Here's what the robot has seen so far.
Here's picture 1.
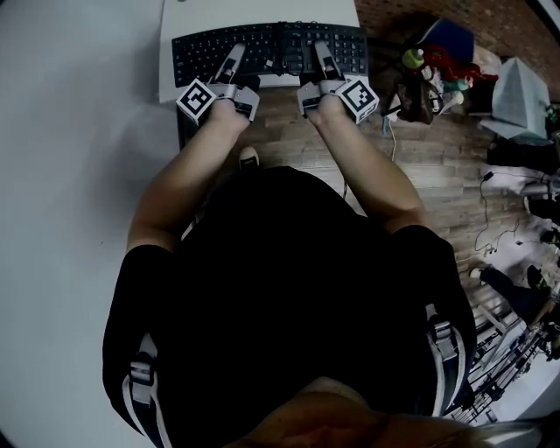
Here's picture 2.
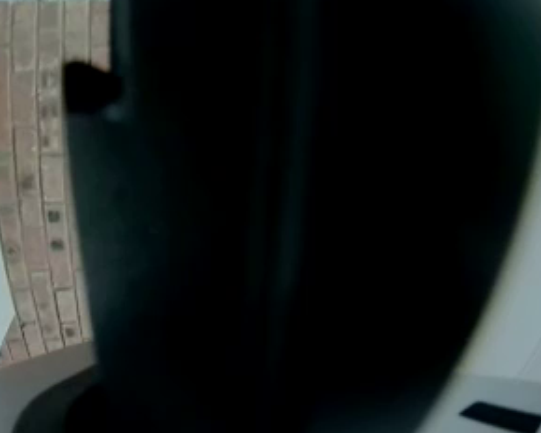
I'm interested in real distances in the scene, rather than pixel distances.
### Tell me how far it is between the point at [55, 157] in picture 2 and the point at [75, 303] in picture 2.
Roughly 492 millimeters.

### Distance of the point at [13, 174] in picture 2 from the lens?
558 millimeters.

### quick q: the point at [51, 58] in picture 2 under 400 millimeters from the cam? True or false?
False

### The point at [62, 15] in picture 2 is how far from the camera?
Roughly 496 millimeters.

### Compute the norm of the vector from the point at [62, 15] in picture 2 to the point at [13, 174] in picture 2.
Somewhere around 457 millimeters.

